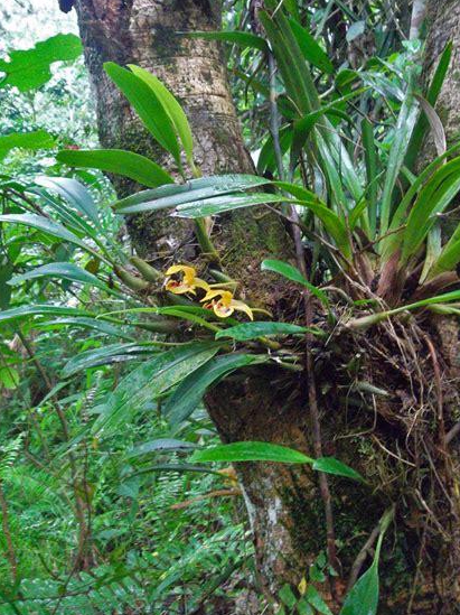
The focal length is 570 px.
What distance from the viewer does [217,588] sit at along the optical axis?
114cm

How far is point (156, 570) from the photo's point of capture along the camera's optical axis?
1125 millimetres

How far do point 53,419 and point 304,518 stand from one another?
1586 mm

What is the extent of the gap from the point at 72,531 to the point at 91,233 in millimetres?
909

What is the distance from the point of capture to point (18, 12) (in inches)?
201

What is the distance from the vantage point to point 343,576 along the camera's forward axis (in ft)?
2.31

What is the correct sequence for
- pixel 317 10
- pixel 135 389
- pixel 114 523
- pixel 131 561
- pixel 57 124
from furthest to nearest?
pixel 57 124
pixel 317 10
pixel 114 523
pixel 131 561
pixel 135 389

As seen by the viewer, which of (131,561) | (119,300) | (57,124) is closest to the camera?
(119,300)

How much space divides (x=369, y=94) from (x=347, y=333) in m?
1.37

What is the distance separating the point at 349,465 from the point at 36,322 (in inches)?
22.5

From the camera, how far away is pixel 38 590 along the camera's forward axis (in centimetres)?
96

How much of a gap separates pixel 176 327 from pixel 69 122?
4.90 metres

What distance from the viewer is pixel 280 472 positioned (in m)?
0.75

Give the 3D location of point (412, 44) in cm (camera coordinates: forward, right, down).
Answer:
(107, 35, -50)

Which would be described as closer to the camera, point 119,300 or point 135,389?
point 135,389

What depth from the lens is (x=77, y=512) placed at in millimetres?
1064

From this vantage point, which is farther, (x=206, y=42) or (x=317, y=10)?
(x=317, y=10)

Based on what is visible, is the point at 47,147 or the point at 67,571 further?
the point at 67,571

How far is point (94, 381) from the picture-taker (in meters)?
1.60

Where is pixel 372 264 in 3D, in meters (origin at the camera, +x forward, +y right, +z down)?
(0.82, 0.21, -0.06)

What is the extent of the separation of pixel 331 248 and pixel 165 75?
0.40 m

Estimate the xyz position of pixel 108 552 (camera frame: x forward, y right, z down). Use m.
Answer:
(1.47, -0.31, 0.62)

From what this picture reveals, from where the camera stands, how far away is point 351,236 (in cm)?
76
